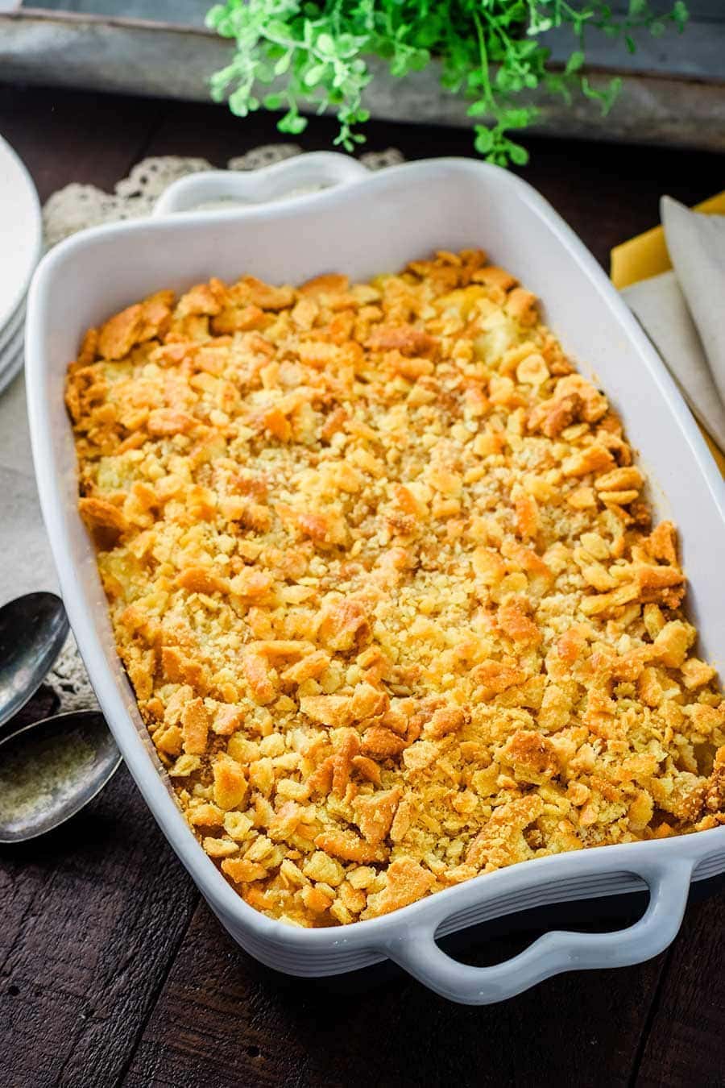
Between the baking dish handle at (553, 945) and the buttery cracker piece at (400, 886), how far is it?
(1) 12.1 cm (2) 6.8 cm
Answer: (2)
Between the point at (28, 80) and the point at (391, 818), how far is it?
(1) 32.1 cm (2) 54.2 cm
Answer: (2)
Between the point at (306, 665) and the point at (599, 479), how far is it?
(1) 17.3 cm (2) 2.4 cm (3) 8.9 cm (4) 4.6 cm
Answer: (1)
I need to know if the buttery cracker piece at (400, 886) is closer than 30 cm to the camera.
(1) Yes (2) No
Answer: (2)
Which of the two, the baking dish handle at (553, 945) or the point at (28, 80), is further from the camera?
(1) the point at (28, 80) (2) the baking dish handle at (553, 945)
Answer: (1)
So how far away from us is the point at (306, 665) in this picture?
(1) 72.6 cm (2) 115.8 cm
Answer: (1)
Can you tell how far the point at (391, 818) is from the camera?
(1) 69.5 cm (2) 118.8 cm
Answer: (1)
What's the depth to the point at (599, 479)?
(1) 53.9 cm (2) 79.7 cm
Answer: (2)
